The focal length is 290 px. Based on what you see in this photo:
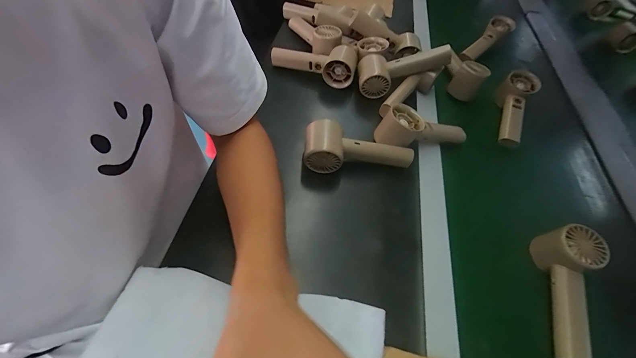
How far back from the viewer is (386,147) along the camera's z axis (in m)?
0.419

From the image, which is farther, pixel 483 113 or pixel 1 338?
pixel 483 113

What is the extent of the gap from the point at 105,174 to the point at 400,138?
35.8 centimetres

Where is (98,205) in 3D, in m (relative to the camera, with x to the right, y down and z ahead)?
(-0.173, 0.021, 0.224)

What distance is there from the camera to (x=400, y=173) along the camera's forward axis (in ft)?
1.373

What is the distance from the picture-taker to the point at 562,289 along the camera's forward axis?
33.7cm

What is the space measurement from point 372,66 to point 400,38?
116 millimetres

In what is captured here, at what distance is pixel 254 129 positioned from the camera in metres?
0.330

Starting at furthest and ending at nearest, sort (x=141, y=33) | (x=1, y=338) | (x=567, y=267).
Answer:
(x=567, y=267), (x=1, y=338), (x=141, y=33)

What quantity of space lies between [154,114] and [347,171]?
0.257 meters

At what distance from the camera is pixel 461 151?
26.51 inches

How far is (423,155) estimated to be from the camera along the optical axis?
1.498 ft

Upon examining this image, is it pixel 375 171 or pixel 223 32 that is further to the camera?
pixel 375 171

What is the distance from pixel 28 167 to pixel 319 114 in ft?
2.530

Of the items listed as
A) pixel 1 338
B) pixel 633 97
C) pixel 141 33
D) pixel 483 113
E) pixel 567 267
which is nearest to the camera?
pixel 141 33

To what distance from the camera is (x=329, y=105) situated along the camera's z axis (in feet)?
1.798

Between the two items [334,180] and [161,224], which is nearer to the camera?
[161,224]

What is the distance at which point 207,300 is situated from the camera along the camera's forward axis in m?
0.300

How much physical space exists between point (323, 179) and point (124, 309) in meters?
0.276

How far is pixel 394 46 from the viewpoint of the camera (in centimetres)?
55.4

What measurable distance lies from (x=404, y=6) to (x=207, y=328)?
895 millimetres

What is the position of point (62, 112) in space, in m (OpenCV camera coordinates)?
(-0.160, -0.041, 0.179)

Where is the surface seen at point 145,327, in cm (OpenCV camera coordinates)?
(-16.9, 14.5, 27.9)
